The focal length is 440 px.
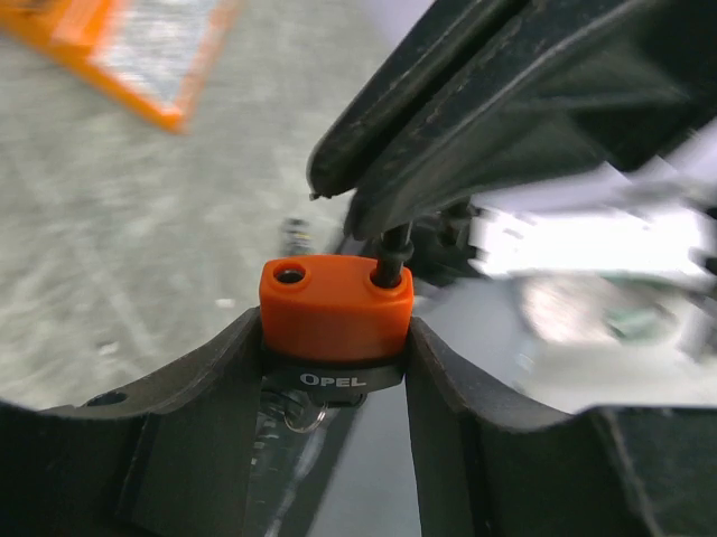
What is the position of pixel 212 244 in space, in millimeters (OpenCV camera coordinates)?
(-136, -25, 413)

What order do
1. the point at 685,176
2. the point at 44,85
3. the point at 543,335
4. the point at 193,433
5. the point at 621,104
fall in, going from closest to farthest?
1. the point at 193,433
2. the point at 621,104
3. the point at 44,85
4. the point at 685,176
5. the point at 543,335

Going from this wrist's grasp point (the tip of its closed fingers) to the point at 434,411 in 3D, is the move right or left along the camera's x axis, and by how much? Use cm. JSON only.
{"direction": "right", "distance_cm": 2.1}

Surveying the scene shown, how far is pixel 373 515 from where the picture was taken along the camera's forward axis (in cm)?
55.6

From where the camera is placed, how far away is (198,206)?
404 millimetres

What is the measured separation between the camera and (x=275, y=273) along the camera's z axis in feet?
0.392

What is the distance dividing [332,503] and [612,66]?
526 millimetres

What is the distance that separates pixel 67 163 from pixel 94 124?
0.129 ft

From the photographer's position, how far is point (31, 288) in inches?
12.17

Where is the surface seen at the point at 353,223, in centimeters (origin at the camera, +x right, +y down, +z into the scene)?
(-0.1, -1.0, 8.8)

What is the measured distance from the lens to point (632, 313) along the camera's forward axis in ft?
2.785

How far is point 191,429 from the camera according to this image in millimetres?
74

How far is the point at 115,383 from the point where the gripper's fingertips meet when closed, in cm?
28.0

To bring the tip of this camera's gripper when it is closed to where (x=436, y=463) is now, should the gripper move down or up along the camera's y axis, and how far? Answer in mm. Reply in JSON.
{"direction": "down", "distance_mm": 19}

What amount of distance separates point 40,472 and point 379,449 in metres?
0.571

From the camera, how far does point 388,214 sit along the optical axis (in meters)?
0.086

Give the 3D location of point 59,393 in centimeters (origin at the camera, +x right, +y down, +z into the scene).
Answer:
(-21.8, 9.0, 31.8)

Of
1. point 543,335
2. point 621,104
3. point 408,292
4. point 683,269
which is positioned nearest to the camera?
point 621,104

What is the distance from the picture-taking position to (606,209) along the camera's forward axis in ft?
1.356

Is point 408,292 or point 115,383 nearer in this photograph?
point 408,292

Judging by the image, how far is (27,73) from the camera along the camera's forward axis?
312mm

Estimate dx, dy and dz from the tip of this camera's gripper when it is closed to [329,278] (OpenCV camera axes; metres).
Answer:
(-0.001, -0.016, -0.031)

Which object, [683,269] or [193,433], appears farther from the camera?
[683,269]

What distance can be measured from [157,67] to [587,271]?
1.382 feet

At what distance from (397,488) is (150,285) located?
1.401 ft

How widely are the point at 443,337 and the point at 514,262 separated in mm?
274

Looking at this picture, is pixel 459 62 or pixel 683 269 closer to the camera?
pixel 459 62
